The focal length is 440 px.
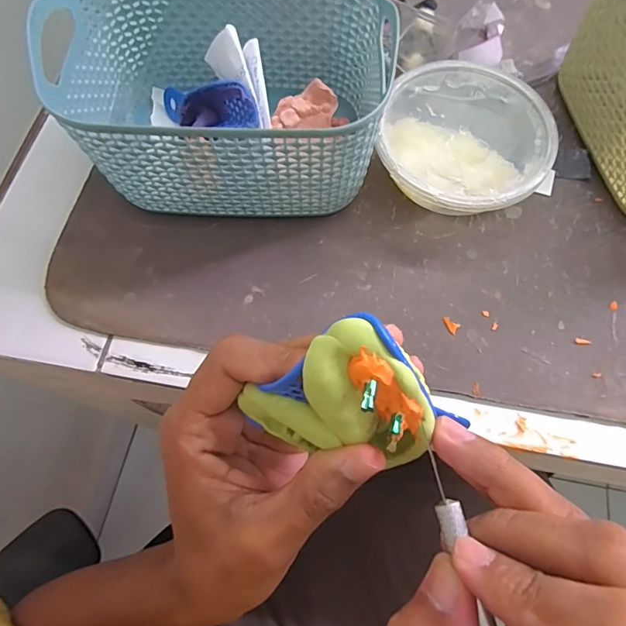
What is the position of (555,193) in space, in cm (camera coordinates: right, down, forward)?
(15.9, -7.9, 28.2)

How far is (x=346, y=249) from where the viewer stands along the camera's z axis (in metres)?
0.268

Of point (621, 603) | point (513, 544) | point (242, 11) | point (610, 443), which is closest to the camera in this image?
point (621, 603)

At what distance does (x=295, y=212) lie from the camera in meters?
0.262

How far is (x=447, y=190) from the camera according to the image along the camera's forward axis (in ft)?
0.770

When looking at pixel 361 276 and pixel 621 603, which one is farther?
pixel 361 276

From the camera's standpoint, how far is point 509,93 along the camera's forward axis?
260 millimetres

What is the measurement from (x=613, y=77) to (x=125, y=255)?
0.310 m

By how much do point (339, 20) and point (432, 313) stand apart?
0.600ft

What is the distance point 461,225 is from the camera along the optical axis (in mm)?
273

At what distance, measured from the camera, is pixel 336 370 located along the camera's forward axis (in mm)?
136

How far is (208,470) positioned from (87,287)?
14.8 centimetres

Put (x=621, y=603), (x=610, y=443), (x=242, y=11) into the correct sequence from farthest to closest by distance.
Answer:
1. (x=242, y=11)
2. (x=610, y=443)
3. (x=621, y=603)

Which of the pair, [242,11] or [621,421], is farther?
[242,11]

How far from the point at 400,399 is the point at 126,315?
7.05 inches

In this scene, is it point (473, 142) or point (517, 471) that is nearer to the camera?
point (517, 471)

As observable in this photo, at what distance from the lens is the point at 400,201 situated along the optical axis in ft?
0.918

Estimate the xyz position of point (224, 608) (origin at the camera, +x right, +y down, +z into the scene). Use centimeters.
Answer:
(-3.5, 11.8, 17.6)

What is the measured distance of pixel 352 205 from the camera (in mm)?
278

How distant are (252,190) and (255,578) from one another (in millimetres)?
182

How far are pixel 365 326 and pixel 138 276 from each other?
17.6cm

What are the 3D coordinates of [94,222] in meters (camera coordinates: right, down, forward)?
(-0.134, -0.056, 0.273)

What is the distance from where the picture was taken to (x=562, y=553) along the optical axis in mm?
115
